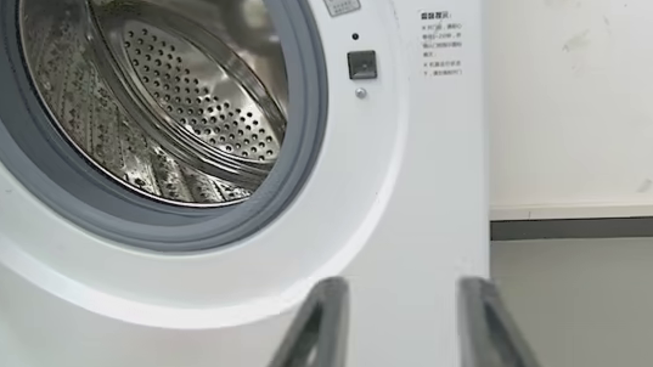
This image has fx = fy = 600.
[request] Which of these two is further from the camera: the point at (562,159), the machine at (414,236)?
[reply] The point at (562,159)
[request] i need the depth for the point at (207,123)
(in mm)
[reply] 917 mm
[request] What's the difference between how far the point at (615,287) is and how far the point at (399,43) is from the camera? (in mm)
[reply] 495 mm
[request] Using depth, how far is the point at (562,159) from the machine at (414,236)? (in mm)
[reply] 665 mm
